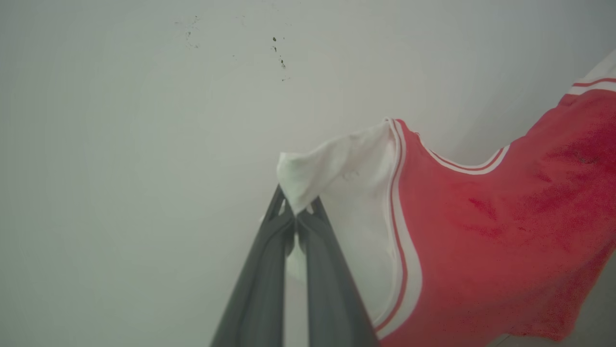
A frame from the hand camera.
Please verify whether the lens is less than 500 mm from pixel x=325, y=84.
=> Yes.
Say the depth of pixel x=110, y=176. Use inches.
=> About 11 in.
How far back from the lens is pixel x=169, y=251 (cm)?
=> About 34 cm.
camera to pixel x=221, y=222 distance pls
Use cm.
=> About 35 cm.
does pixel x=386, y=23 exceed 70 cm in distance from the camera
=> No.
